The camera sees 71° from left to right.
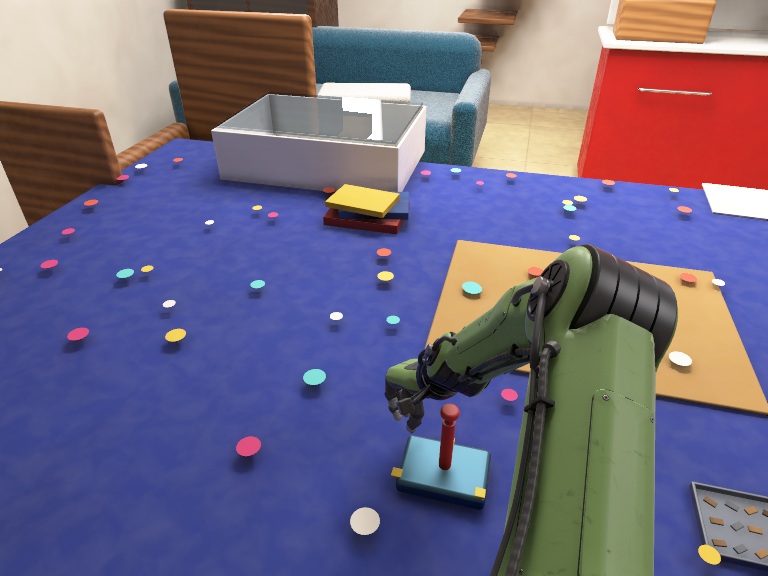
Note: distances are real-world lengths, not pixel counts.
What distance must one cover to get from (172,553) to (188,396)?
0.312 meters

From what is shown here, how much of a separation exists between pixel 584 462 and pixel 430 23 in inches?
200.39

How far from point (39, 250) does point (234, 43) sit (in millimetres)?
1164

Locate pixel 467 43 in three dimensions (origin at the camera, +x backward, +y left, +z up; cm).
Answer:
(-337.7, -52.0, 152.2)

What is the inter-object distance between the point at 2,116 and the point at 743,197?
7.810 feet

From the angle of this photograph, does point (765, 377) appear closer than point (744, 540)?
No

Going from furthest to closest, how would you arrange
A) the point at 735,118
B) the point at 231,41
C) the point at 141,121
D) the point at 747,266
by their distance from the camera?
the point at 141,121
the point at 735,118
the point at 231,41
the point at 747,266

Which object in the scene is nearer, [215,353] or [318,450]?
[318,450]

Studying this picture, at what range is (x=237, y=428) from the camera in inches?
37.87

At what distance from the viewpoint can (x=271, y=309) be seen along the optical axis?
1246 millimetres

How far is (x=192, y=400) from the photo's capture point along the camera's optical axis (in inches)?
40.03

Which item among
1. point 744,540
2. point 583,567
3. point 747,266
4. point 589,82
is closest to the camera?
point 583,567

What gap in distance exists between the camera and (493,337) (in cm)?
54.8

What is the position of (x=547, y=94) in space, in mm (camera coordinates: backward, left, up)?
(-4860, -1464, 1733)

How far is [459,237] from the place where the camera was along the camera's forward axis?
4.969 ft

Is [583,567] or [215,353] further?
[215,353]

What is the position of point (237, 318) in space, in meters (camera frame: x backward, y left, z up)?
(-1.219, 0.329, -0.069)

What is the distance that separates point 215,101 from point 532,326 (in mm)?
2233

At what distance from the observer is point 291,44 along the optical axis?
2103 mm

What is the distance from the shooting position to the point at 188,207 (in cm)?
167.1

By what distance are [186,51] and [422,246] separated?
1465 millimetres

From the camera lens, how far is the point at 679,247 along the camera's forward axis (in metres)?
1.467

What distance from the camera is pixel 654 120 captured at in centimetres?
313.0
